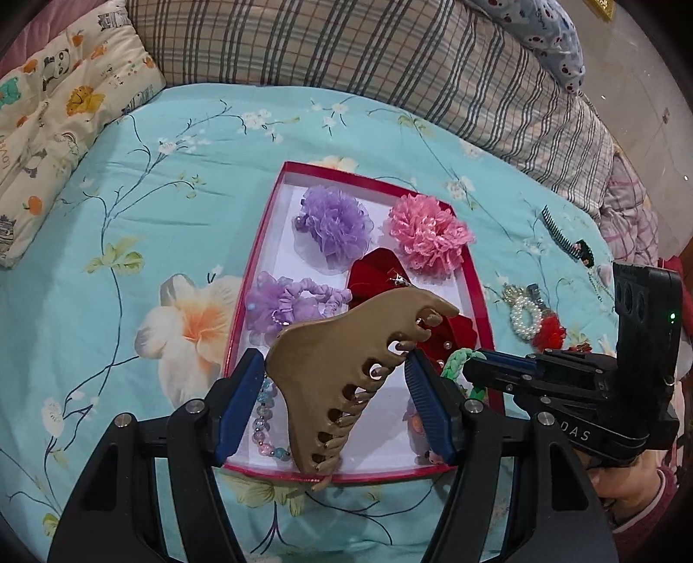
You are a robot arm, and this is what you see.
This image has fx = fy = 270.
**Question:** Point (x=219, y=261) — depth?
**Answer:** 0.213 metres.

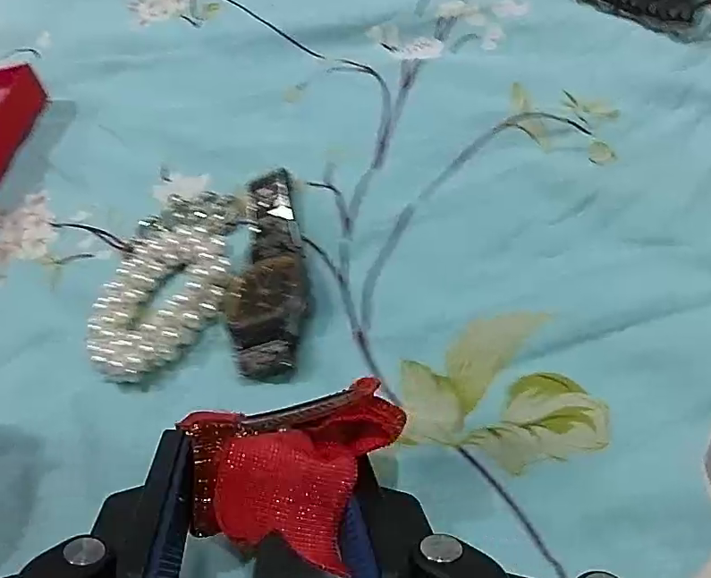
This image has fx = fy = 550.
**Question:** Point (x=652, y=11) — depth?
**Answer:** 0.203 metres.

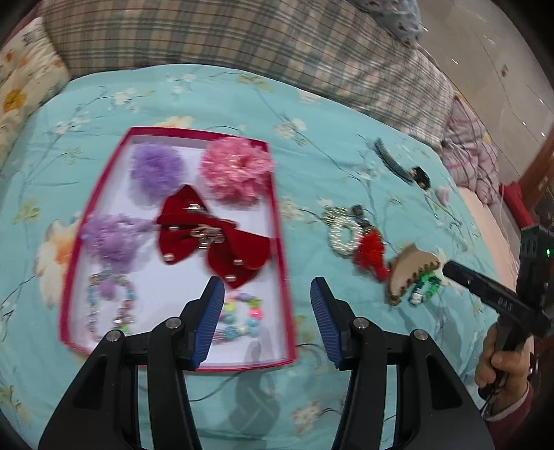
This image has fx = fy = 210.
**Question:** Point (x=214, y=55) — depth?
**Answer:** 0.342 metres.

